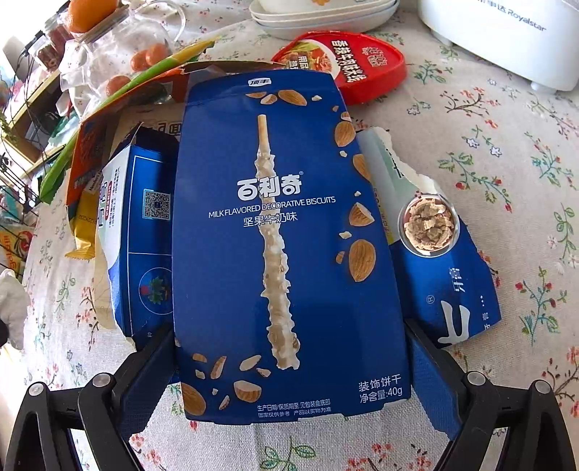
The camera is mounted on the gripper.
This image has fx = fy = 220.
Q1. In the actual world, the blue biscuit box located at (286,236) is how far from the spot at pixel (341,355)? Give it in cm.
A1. about 4.8 centimeters

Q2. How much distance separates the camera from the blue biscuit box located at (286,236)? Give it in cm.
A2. about 9.8 centimeters

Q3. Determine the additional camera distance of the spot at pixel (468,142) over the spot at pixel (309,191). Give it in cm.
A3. about 3.0 centimeters

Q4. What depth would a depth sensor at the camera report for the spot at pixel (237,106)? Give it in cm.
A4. about 12.0 centimeters

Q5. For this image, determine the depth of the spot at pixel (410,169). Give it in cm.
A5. about 12.1 centimeters

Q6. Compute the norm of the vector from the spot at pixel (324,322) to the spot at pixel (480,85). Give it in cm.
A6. about 23.8 centimeters

